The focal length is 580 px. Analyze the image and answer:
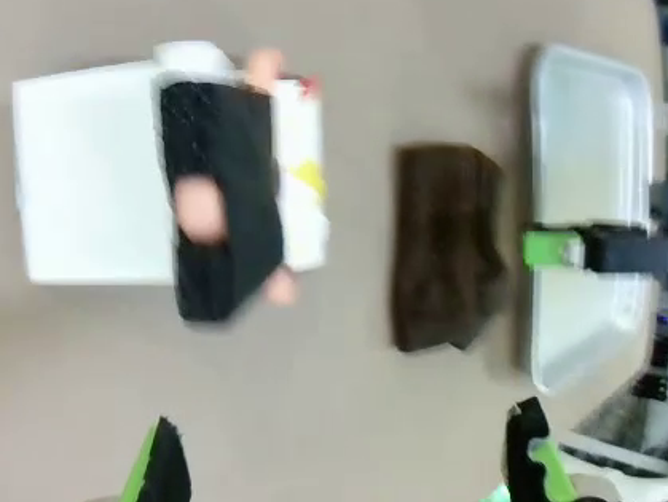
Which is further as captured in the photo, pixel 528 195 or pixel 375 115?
pixel 528 195

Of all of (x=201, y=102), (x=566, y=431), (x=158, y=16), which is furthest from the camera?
(x=566, y=431)

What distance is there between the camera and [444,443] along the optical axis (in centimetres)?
52.2

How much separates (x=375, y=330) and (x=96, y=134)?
0.862 feet

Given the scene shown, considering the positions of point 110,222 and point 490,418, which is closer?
point 110,222

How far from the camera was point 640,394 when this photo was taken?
6.048 ft

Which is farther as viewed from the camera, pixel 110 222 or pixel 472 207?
pixel 472 207

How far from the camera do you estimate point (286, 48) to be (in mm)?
355

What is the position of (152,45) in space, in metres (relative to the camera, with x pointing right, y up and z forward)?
(-0.101, 0.115, 0.299)

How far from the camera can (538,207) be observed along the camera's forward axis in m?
0.543

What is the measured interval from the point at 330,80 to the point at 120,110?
0.174 m

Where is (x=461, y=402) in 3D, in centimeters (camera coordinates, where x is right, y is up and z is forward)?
(12.2, -14.4, 53.0)

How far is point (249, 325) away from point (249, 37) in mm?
182

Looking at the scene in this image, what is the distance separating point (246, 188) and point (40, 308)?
16.0cm

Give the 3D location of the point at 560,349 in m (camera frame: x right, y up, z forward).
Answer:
(0.268, -0.116, 0.642)

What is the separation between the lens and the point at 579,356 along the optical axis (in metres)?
0.653

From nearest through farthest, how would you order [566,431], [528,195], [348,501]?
[348,501] → [528,195] → [566,431]

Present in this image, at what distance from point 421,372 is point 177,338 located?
23.0cm

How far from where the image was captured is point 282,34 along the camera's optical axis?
352 millimetres

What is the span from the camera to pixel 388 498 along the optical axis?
481mm

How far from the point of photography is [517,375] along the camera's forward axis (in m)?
0.590

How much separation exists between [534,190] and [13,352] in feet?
1.517

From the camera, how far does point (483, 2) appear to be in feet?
1.578
